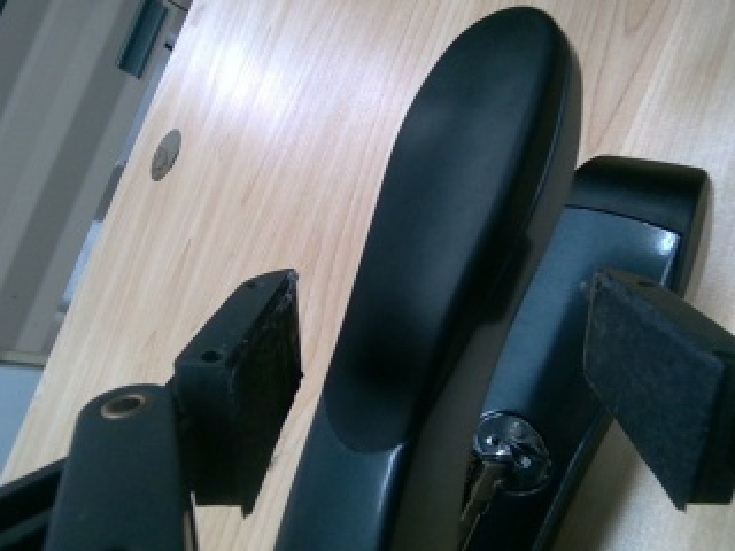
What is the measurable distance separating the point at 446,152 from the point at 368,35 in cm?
23.4

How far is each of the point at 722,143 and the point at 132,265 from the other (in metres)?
0.421

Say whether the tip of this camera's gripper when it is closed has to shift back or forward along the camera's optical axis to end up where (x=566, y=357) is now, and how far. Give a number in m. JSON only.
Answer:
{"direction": "forward", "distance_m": 0.046}

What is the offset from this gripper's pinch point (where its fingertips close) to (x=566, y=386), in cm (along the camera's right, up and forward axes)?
(4.8, -2.8, 4.3)

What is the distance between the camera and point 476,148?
9.3cm

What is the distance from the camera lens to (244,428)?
7.6 cm

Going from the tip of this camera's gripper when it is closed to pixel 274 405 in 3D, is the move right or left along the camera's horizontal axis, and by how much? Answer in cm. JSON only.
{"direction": "left", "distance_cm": 3.2}

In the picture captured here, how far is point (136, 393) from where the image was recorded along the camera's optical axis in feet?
0.230

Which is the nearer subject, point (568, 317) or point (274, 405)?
point (274, 405)

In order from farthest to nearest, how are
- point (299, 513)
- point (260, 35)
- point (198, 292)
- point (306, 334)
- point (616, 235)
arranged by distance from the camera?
point (260, 35) > point (198, 292) > point (306, 334) > point (616, 235) > point (299, 513)

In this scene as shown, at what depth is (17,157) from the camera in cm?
128.0

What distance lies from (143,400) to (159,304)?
13.28 inches

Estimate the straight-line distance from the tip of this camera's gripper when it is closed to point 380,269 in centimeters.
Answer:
1.9

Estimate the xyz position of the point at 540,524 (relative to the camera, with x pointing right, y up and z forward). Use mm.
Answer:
(53, -76, 149)

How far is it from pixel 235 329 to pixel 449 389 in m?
0.042

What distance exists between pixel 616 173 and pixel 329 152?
169 millimetres

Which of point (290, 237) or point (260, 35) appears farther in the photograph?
point (260, 35)

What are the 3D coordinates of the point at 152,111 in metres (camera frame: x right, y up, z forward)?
(-0.212, 0.163, 0.503)

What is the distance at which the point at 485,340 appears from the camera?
9.6 centimetres

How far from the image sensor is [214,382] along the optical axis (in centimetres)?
7.0

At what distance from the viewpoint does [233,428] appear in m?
0.072

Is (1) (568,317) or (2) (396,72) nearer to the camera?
(1) (568,317)

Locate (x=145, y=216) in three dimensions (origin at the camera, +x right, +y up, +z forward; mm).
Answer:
(-191, 51, 441)

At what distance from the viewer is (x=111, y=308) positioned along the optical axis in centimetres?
43.7

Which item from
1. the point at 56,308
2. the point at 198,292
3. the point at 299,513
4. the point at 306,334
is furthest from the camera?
the point at 56,308

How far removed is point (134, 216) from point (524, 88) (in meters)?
0.439

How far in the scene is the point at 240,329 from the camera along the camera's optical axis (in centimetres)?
8.0
